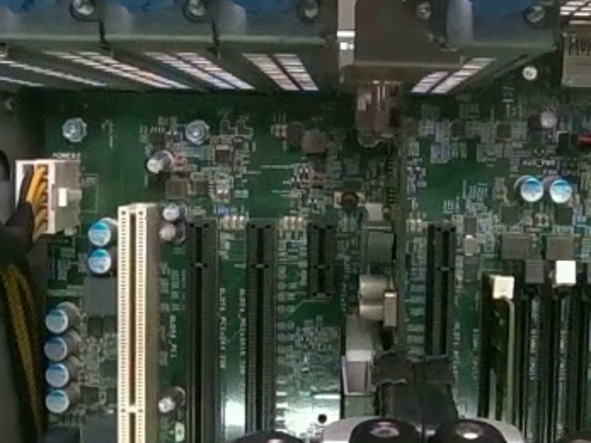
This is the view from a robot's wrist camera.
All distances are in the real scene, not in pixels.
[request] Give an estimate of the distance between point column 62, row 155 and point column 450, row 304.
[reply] 14.1cm.
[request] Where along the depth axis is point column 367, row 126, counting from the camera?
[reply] 21.7cm.
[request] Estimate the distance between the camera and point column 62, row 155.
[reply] 23.8cm.
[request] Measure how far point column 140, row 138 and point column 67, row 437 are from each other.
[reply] 10.4cm.
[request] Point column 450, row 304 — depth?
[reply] 22.4cm.
